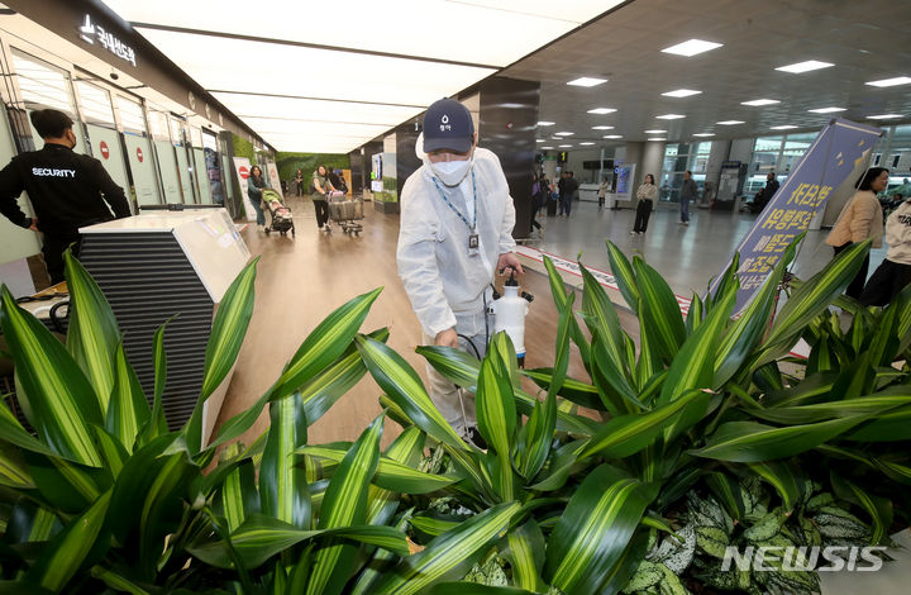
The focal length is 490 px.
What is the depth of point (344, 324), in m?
1.027
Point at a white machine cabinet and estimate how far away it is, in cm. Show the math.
Location: (166, 290)
Edges: (156, 212), (204, 442)
Span in the image = √((204 − 156)² + (442 − 212)²) = 235 px
Physical span ≈ 109.7 cm
Distance from the camera = focal length × physical span / span in the image = 490 × 109.7 / 235 = 228.7 cm
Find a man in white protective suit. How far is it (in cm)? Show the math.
Location: (454, 246)
Edges: (452, 99), (457, 431)
Span in the image = √((457 − 452)² + (431 − 99)²) = 332 px
Physical span ≈ 149.0 cm
Distance from the camera = focal length × physical span / span in the image = 490 × 149.0 / 332 = 219.9 cm
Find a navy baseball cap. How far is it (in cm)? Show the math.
Location: (448, 127)
Edges: (439, 100), (456, 152)
Span in the image = √((456 − 439)² + (152 − 100)²) = 55 px
Physical span ≈ 22.4 cm
Distance from the camera = focal length × physical span / span in the image = 490 × 22.4 / 55 = 199.6 cm
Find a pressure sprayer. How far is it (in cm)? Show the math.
Location: (511, 314)
Edges: (510, 274), (519, 366)
Span in the image = √((519 − 510)² + (366 − 274)²) = 92 px
Physical span ≈ 45.3 cm
Distance from the camera = focal length × physical span / span in the image = 490 × 45.3 / 92 = 241.3 cm
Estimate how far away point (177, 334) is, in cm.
232.9
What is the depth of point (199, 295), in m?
2.327
